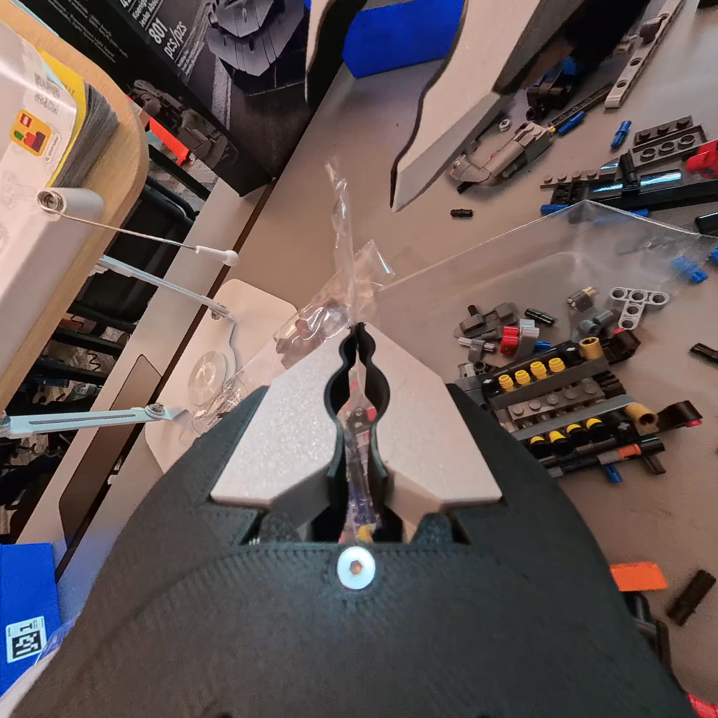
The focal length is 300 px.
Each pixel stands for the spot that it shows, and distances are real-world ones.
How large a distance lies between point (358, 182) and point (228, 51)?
196mm

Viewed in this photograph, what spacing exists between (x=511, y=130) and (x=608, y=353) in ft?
0.632

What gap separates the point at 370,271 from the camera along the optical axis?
0.258 metres

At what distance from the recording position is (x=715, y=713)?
0.342 ft

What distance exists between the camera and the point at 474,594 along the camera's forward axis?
0.046 meters

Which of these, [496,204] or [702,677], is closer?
[702,677]

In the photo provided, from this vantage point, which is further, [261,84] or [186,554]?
[261,84]

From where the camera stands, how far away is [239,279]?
36.9 centimetres

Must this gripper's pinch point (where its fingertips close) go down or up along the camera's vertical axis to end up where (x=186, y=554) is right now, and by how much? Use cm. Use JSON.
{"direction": "down", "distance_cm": 5.1}

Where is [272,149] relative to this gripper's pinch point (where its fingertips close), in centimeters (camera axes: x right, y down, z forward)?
(-11.1, -25.3, 23.5)

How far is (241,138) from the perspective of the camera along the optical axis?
1.169 feet

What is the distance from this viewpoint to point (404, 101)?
0.313m

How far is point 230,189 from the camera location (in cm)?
46.8

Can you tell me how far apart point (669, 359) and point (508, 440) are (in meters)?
0.138

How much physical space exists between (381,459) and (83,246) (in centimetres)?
22.3

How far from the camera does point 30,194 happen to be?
16.2 cm

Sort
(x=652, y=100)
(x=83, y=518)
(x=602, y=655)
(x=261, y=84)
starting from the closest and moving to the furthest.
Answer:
1. (x=602, y=655)
2. (x=652, y=100)
3. (x=261, y=84)
4. (x=83, y=518)

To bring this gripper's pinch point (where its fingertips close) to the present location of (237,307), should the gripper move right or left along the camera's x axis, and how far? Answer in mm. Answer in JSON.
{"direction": "left", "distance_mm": 142}

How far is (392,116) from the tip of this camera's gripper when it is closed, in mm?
294

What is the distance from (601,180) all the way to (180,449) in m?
0.428

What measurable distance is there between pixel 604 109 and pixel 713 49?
0.177 feet

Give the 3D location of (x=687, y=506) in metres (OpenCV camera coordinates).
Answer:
(0.143, 0.064, 0.131)

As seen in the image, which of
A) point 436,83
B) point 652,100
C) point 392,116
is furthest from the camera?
point 392,116

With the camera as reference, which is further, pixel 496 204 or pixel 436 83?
pixel 496 204

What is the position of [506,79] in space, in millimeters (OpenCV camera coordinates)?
(46, -87, 93)

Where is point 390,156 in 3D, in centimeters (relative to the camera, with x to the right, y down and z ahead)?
(3.1, -20.1, 29.9)

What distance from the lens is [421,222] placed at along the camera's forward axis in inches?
10.04
